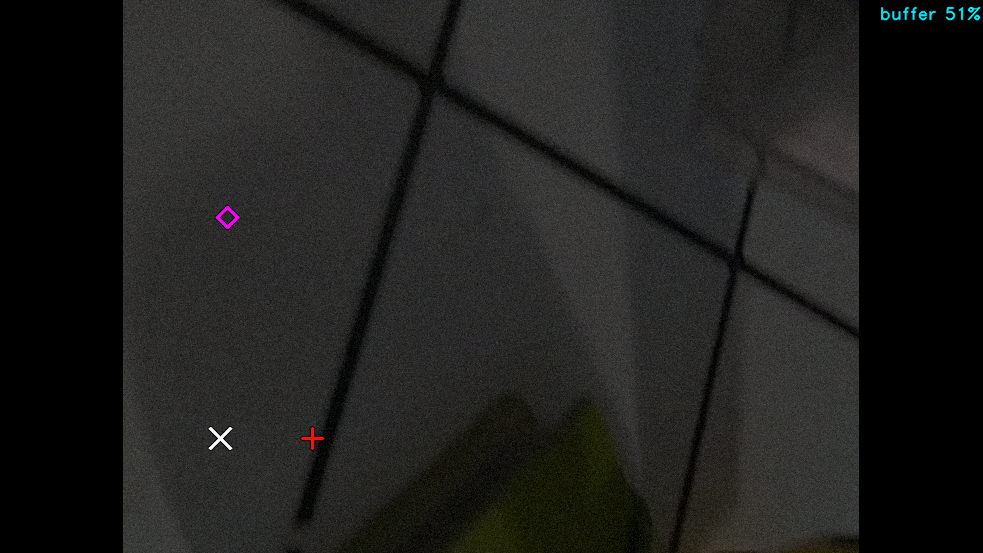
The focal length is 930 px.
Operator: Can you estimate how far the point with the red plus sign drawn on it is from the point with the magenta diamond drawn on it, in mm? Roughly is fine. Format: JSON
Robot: {"answer_mm": 41}
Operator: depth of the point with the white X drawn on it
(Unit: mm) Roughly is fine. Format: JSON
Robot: {"answer_mm": 146}
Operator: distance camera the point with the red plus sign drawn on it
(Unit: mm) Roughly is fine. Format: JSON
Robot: {"answer_mm": 157}
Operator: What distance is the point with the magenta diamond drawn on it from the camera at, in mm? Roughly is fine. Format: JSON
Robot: {"answer_mm": 146}
